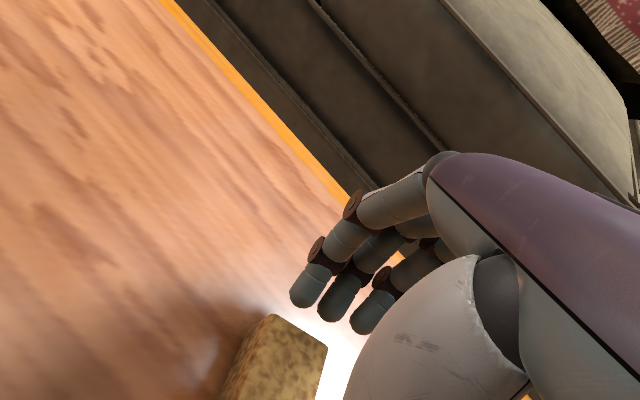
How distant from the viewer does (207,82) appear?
0.296m

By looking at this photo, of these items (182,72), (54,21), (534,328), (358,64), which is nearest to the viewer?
(534,328)

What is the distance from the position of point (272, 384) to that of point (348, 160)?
509 millimetres

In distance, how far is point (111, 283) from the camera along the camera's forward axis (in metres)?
0.189

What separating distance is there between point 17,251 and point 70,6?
16.9 centimetres

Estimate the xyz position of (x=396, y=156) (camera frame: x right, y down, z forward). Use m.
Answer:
(0.115, -0.066, 0.633)

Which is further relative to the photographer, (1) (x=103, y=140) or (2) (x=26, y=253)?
(1) (x=103, y=140)

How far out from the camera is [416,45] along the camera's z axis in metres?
0.520

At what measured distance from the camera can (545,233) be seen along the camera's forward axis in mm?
75

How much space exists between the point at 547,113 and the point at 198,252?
437 mm

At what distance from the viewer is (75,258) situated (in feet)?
0.610

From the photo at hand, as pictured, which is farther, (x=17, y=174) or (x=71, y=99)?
(x=71, y=99)

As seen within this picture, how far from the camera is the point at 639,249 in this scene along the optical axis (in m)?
0.064

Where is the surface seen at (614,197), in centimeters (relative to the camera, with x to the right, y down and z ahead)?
(34.6, -0.3, 49.3)

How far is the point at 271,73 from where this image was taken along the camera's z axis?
67.0 cm

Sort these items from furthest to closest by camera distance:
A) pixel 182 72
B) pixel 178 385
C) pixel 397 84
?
pixel 397 84, pixel 182 72, pixel 178 385

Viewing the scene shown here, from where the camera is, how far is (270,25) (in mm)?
651

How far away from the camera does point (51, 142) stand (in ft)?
0.682

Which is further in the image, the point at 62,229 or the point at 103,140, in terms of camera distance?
the point at 103,140

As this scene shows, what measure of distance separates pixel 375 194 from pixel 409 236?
1.37 inches

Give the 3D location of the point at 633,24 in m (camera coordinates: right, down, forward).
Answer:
(0.576, -0.323, 0.772)

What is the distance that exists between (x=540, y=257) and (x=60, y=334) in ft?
0.580

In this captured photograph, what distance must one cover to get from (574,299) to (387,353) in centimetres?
3.8
